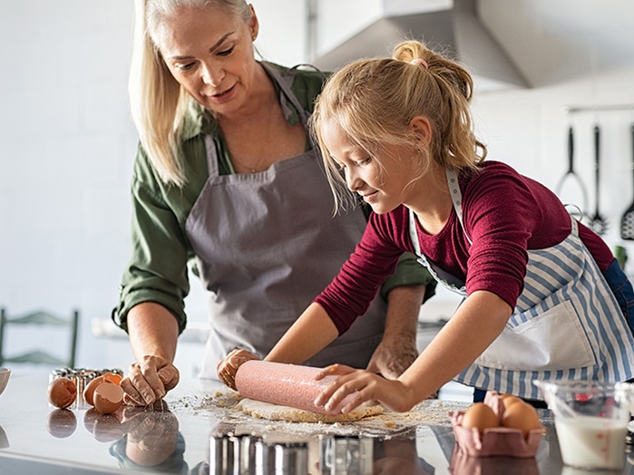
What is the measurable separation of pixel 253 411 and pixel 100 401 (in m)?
0.22

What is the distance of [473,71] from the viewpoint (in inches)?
106

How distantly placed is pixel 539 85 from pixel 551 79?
0.04m

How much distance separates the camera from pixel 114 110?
3.59m

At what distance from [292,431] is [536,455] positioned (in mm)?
299

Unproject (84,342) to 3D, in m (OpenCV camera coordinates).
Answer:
(-0.91, 0.41, 3.64)

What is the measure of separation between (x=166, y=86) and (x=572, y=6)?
1.62 metres

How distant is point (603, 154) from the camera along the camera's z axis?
2.81 meters

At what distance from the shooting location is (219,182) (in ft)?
5.54

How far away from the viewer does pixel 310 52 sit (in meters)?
3.24

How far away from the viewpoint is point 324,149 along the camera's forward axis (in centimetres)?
147

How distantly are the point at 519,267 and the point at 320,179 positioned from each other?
558 millimetres

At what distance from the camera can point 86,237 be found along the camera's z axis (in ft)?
12.0

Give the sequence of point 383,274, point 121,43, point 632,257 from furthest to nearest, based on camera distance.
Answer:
point 121,43
point 632,257
point 383,274

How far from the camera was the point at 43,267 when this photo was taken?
12.3 feet

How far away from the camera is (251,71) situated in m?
1.64

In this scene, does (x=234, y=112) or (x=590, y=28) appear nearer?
(x=234, y=112)

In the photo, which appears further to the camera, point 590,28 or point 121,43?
point 121,43

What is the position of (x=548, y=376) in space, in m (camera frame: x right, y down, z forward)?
(0.37, 0.22, 1.48)

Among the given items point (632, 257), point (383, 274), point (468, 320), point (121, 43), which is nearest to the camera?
point (468, 320)

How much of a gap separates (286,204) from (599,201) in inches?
57.0

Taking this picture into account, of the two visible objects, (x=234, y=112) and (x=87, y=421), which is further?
(x=234, y=112)

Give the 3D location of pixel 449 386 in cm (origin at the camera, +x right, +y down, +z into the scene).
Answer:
(38, 42, 264)
